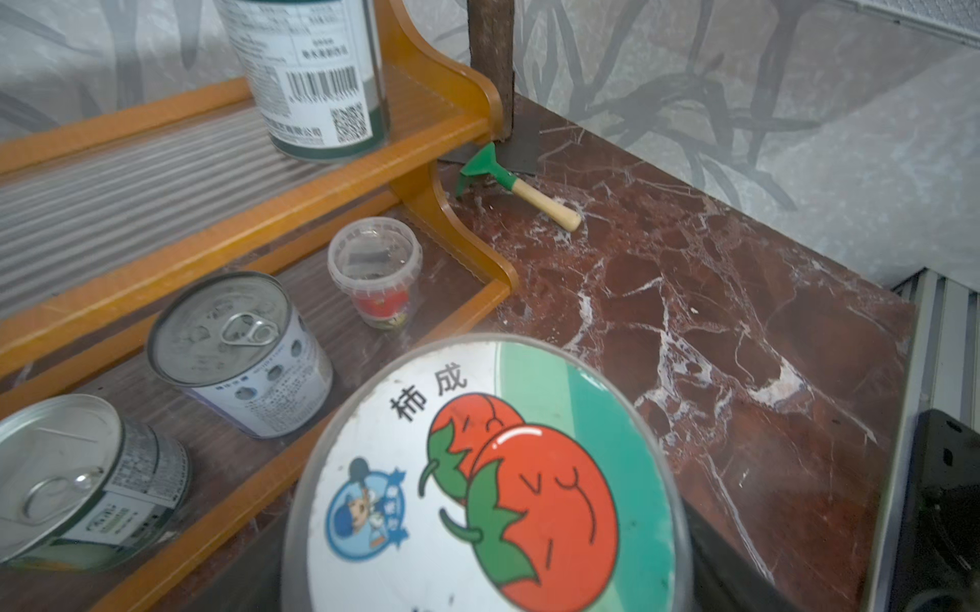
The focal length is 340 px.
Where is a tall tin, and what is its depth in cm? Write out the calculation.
Pixel: (308, 49)
Opposite edges: (249, 84), (380, 68)
Apparent size = √((380 − 249)² + (84 − 68)²) = 132 px
True size ≈ 6.6 cm
Depth = focal length × true size / apparent size = 340 × 6.6 / 132 = 17.0 cm
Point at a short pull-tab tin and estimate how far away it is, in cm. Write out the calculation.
Pixel: (260, 332)
Opposite edges: (222, 328), (279, 330)
Apparent size = √((279 − 222)² + (330 − 328)²) = 57 px
True size ≈ 3.3 cm
Depth = focal length × true size / apparent size = 340 × 3.3 / 57 = 19.7 cm
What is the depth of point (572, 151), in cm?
51.2
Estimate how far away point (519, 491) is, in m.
0.07
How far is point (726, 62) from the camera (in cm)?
45.1
